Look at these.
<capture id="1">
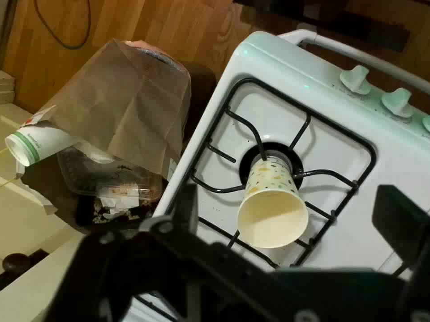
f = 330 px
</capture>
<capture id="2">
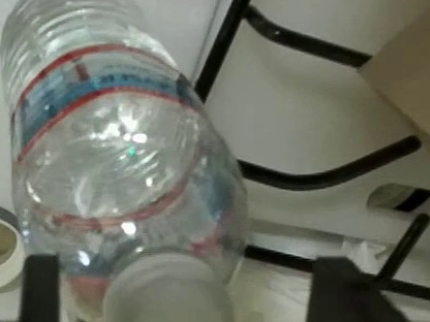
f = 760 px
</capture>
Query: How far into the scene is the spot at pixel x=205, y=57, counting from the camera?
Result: About 35.4 centimetres
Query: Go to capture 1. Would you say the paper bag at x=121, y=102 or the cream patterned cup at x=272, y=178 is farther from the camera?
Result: The paper bag
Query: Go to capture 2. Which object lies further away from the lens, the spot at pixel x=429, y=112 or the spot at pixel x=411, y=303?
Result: The spot at pixel x=411, y=303
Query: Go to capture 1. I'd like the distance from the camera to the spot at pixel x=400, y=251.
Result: About 13.3 centimetres
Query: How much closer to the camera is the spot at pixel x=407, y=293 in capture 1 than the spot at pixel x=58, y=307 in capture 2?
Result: 5.9 centimetres
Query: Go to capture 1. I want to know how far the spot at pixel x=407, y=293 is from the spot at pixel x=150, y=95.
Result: About 68.2 centimetres
